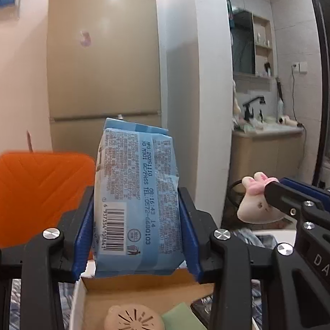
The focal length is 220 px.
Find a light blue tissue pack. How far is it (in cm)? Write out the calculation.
Pixel: (139, 194)
Endpoints: (94, 198), (178, 194)
Apparent span = sqrt((178 - 94)**2 + (198 - 194)**2) = 84 px
True span ~ 4.3 cm
Distance = focal length * true span / apparent span = 220 * 4.3 / 84 = 11.3 cm
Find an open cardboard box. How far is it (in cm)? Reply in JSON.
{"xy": [135, 287], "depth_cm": 30.8}
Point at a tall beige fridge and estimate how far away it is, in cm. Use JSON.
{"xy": [104, 47], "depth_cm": 91.5}
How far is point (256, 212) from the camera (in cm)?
14.5
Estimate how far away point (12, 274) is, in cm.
6.3
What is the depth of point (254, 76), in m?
1.66
